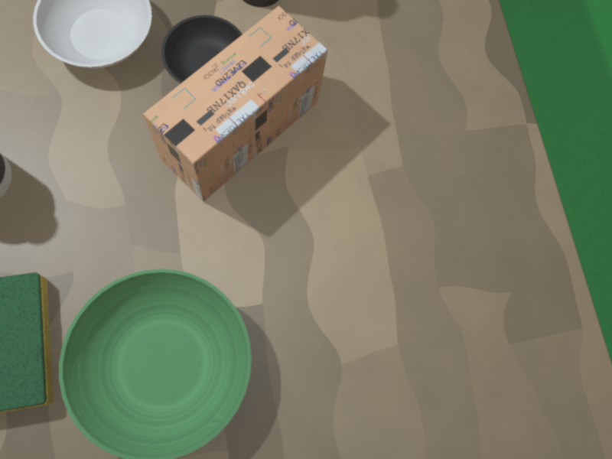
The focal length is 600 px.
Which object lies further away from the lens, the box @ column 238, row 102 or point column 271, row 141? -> point column 271, row 141
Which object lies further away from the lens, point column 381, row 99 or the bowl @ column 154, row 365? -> point column 381, row 99
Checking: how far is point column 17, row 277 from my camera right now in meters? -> ~0.517 m
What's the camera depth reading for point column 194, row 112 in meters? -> ~0.498 m
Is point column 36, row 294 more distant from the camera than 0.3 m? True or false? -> true
